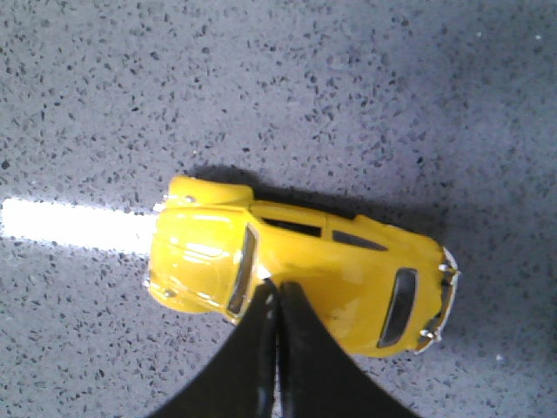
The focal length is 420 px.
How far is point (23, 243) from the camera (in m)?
0.173
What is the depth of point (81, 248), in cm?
17.2
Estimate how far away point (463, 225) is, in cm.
16.4
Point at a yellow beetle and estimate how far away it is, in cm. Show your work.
Position in the image: (378, 282)
Edge pixels: (154, 233), (450, 307)
Span in pixels = sqrt((450 - 154)^2 + (307 - 233)^2) = 305 px
Real span ≈ 10.2 cm
Depth = focal length * real span / span in pixels = 420 * 10.2 / 305 = 14.0 cm
